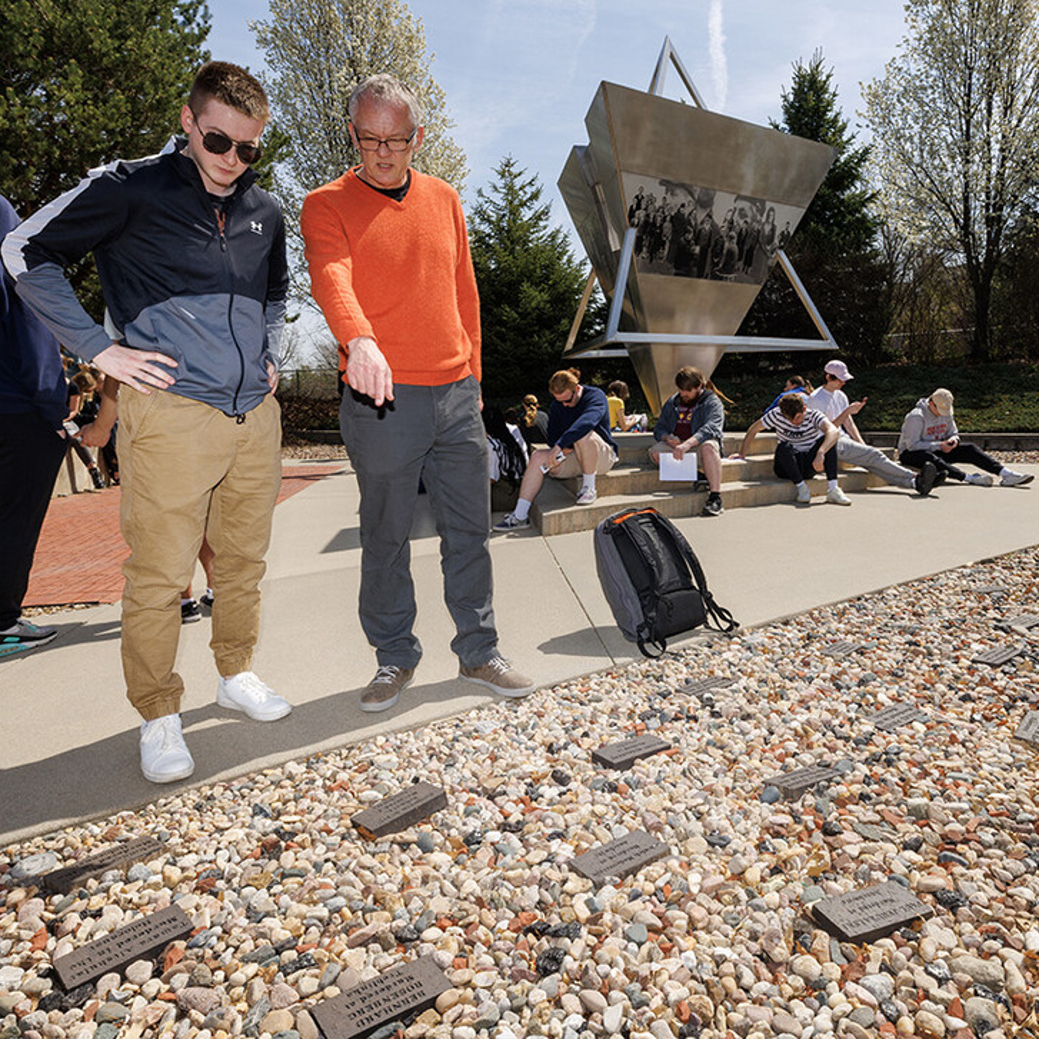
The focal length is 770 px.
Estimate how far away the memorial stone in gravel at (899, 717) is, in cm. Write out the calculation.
Endpoints: (868, 720), (923, 716)
Real span ≈ 19.0 cm
Span in pixels = sqrt((923 - 868)^2 + (720 - 716)^2) = 55 px
Distance from the camera = focal length * real span / span in pixels = 770 * 19.0 / 55 = 266.0 cm
